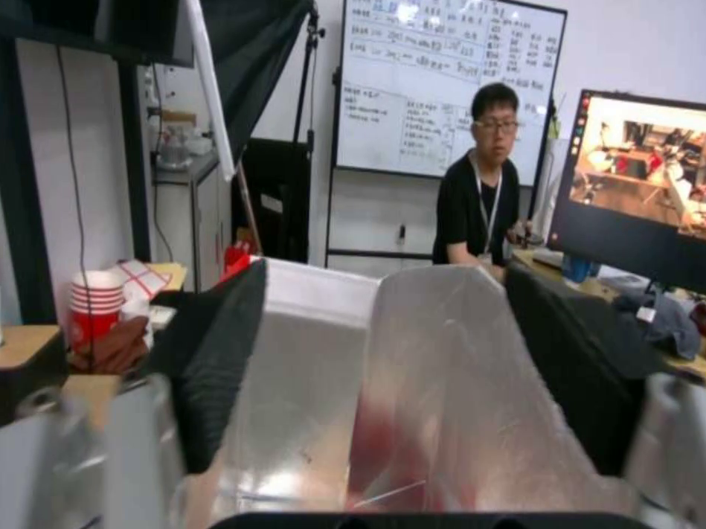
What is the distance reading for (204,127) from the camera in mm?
2327

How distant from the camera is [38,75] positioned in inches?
28.31

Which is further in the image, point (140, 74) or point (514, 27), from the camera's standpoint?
point (514, 27)

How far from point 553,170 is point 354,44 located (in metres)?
1.57

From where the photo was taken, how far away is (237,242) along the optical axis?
105.04 inches

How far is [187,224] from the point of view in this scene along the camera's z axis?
5.312 ft

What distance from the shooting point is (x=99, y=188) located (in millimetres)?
994

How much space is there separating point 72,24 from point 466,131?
2.24 metres

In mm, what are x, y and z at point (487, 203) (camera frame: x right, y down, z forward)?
(606, -206, 1619)

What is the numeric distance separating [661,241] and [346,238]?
6.424ft

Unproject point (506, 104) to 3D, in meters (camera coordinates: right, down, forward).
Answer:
(0.629, -0.490, 1.464)

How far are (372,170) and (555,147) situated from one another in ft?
4.42

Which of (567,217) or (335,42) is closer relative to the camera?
(567,217)

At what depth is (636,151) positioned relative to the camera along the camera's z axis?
102.0 centimetres

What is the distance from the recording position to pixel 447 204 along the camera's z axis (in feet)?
5.26

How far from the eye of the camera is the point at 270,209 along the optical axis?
260.6 cm

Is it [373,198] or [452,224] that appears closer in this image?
[452,224]

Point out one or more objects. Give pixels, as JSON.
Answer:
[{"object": "bag", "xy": [437, 390]}]
